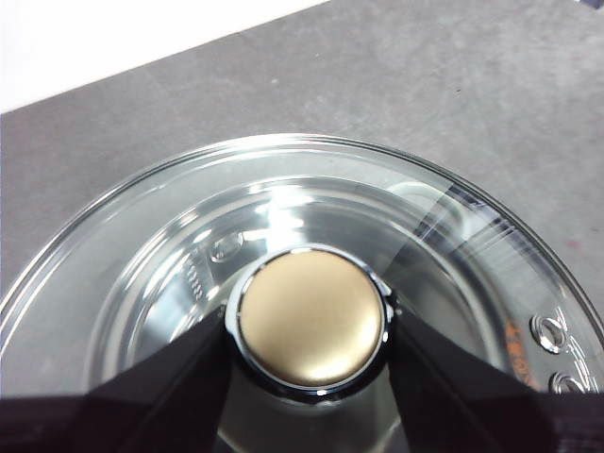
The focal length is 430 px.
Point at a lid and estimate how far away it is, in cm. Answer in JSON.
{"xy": [158, 254], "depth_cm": 18.1}
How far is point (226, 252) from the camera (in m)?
0.186
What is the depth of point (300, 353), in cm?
10.0
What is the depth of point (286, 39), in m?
0.638
